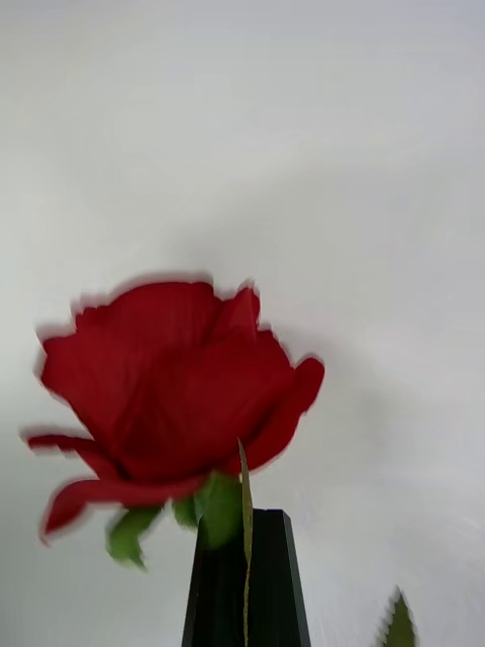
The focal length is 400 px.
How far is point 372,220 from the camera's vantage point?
0.166m

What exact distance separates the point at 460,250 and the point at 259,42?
0.123m

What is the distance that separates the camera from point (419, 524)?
170mm

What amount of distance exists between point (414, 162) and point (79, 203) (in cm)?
15.3

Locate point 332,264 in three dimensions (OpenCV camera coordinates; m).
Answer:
(0.041, -0.026, 0.170)

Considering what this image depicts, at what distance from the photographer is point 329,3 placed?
165 mm

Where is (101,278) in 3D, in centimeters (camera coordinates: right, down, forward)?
(-6.5, -2.2, 19.1)

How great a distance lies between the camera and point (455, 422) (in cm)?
16.5

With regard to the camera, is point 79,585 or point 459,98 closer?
point 459,98

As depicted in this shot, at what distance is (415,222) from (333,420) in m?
0.090

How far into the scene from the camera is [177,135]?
180 mm

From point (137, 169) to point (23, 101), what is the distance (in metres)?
0.071

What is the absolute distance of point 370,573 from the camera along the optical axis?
17.5 centimetres

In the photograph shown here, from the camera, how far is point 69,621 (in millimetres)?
205

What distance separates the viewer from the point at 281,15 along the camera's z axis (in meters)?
0.169

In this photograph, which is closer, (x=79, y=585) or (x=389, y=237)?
(x=389, y=237)
